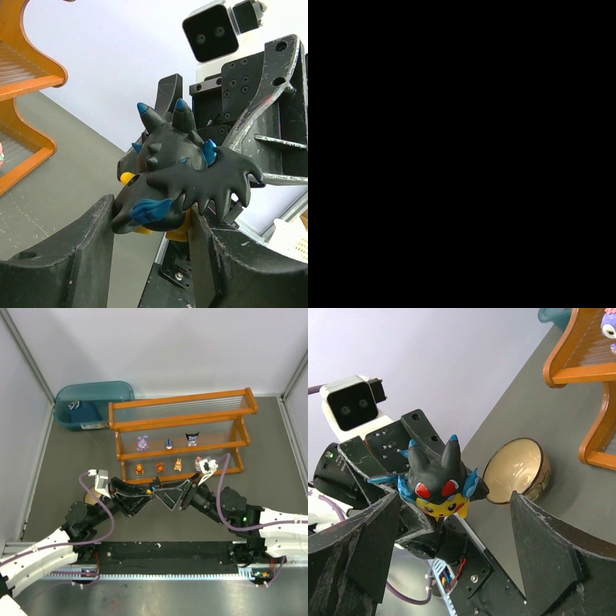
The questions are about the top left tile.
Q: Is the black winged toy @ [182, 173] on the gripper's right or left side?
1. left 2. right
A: 2.
